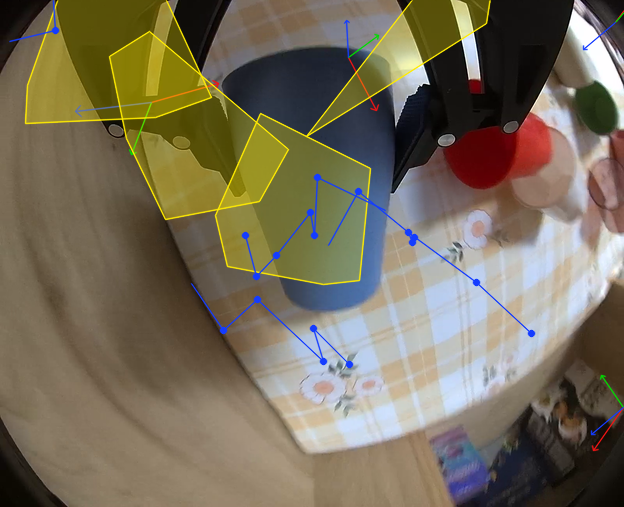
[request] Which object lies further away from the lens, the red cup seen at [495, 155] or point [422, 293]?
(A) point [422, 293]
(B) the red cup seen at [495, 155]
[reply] A
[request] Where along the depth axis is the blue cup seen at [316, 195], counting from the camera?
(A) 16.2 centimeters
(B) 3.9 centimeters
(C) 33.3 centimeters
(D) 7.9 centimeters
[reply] D
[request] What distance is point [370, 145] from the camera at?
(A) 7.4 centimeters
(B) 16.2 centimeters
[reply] A
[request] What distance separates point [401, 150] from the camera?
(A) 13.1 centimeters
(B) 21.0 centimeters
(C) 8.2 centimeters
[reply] C
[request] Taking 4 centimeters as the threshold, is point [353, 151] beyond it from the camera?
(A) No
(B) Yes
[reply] B
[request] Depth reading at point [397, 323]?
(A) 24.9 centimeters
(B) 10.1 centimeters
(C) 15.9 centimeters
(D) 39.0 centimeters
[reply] C
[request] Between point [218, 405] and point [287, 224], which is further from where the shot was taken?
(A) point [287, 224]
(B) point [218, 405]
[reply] B
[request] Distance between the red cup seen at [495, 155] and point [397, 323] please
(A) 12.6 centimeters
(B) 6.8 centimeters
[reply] A
